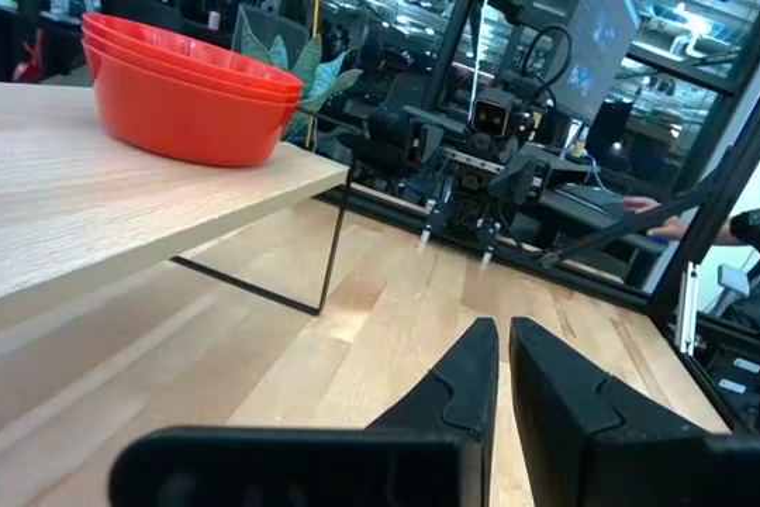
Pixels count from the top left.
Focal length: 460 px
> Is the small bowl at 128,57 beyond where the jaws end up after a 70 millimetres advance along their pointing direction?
Yes
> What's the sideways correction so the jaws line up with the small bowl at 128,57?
185 millimetres to the left
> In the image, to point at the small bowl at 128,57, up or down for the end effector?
Up
